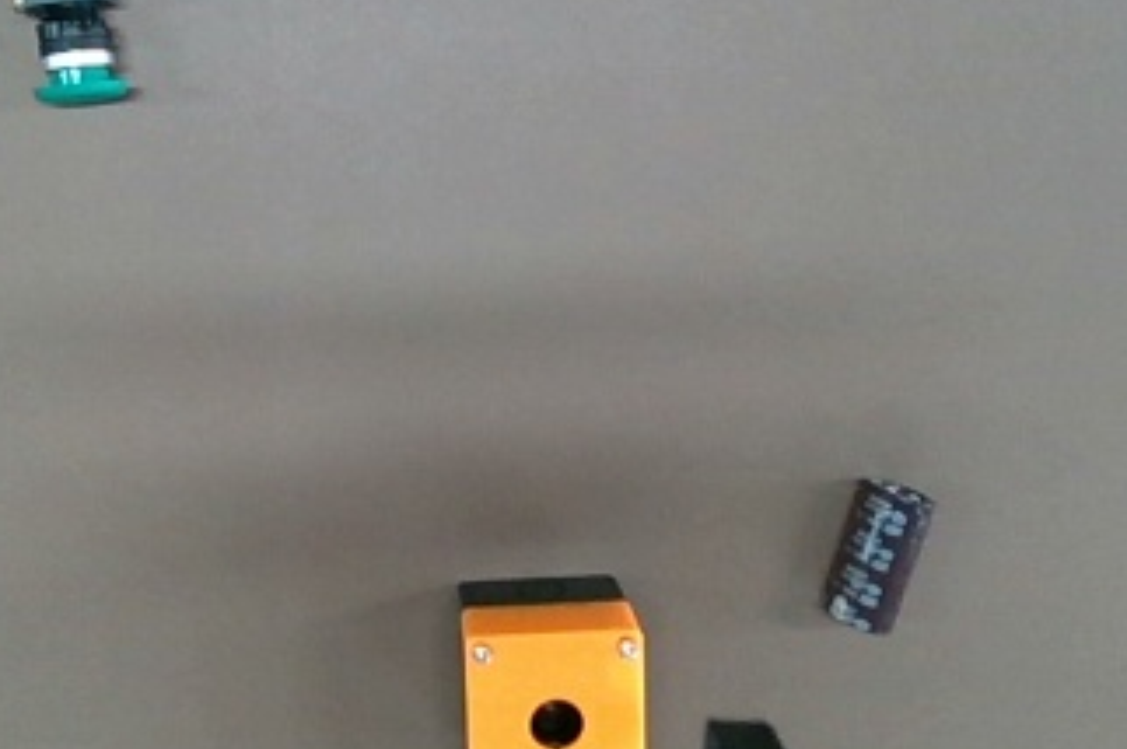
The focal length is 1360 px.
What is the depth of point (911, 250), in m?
0.585
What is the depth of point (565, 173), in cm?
57.9
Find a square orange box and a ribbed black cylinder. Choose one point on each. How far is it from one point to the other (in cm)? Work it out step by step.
Square orange box: at (554, 705), depth ≈ 56.4 cm
Ribbed black cylinder: at (883, 558), depth ≈ 57.7 cm
Difference across the image ≈ 15.4 cm
Depth difference = 57.7 - 56.4 = 1.3 cm
Straight-line distance = √(difference across the image² + depth difference²) = √(15.4² + 1.3²) = 15.5 cm
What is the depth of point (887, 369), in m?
0.592
